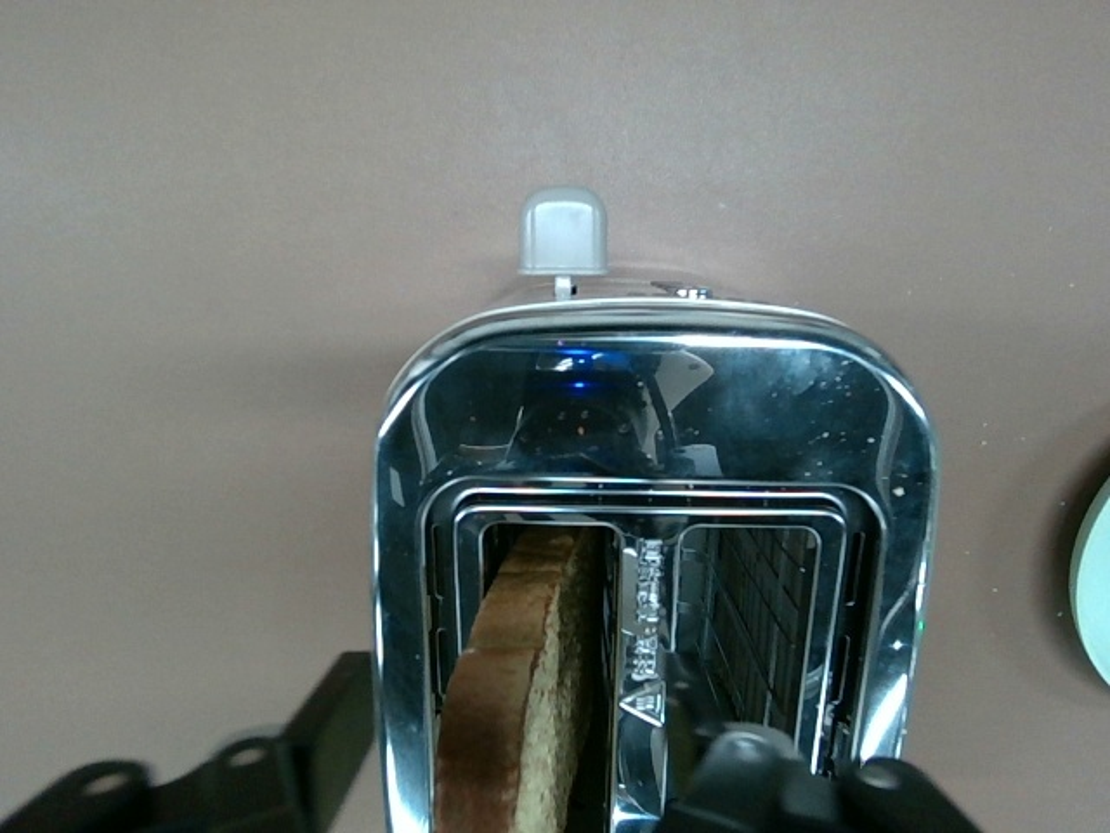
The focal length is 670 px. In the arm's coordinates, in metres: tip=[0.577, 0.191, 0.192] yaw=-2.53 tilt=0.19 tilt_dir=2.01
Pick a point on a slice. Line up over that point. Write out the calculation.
Slice: pixel (514, 721)
Where the gripper would land: (518, 678)
Offset right in the picture ≈ 0.001 m
Offset up in the picture ≈ 0.001 m
Picture right, in the arm's axes = (cos(yaw), sin(yaw)) = (cos(-2.53), sin(-2.53)) = (-0.819, -0.574)
Picture up, in the arm's axes = (-sin(yaw), cos(yaw)) = (0.574, -0.819)
Move = offset right * picture right + offset up * picture up = 0.001 * (-0.819, -0.574) + 0.001 * (0.574, -0.819) = (0.000, -0.001) m
New position = tip + move = (0.577, 0.191) + (0.000, -0.001) = (0.577, 0.190) m
Distance to move = sqrt(0.000^2 + (-0.001)^2) = 0.001 m
Lined up to begin with (within 0.02 m)? 0.001 < 0.02, so yes
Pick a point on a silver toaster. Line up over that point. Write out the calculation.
Silver toaster: pixel (746, 446)
Where the gripper would land: (518, 678)
Offset right in the picture ≈ 0.057 m
Offset up in the picture ≈ 0.053 m
Picture right, in the arm's axes = (cos(yaw), sin(yaw)) = (cos(-2.53), sin(-2.53)) = (-0.819, -0.574)
Picture up, in the arm's axes = (-sin(yaw), cos(yaw)) = (0.574, -0.819)
Move = offset right * picture right + offset up * picture up = 0.057 * (-0.819, -0.574) + 0.053 * (0.574, -0.819) = (-0.016, -0.076) m
New position = tip + move = (0.577, 0.191) + (-0.016, -0.076) = (0.561, 0.115) m
Distance to move = sqrt((-0.016)^2 + (-0.076)^2) = 0.078 m
Lined up to begin with (within 0.02 m)? 0.078 >= 0.02, so no
